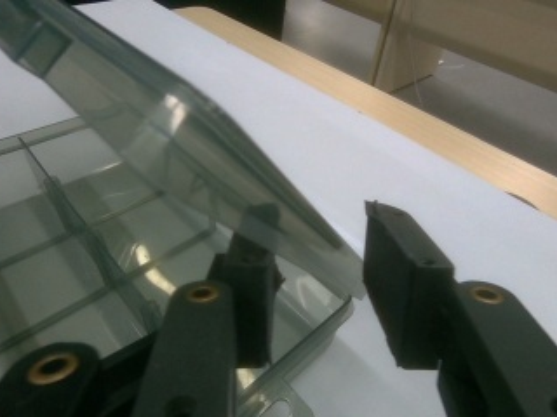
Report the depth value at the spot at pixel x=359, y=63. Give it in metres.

~2.125 m

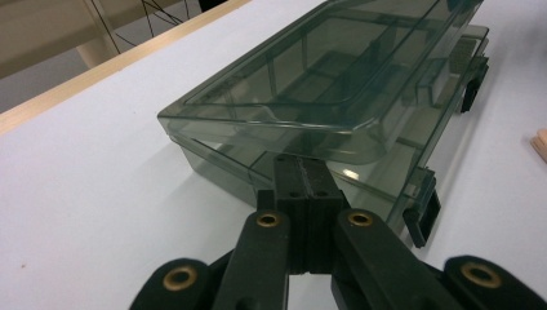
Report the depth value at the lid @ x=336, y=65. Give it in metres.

~0.261 m

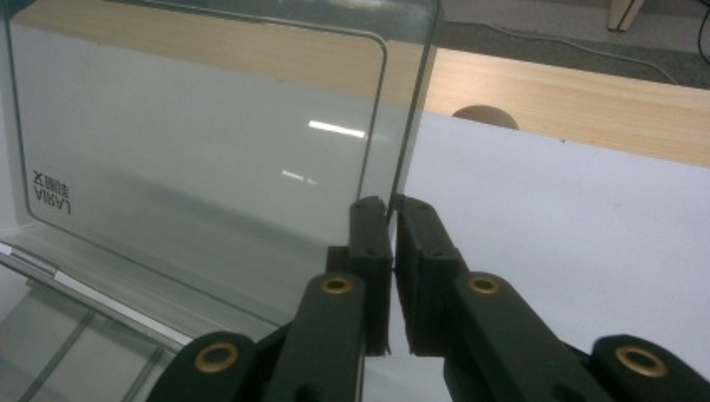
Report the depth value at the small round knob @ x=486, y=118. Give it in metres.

~0.230 m

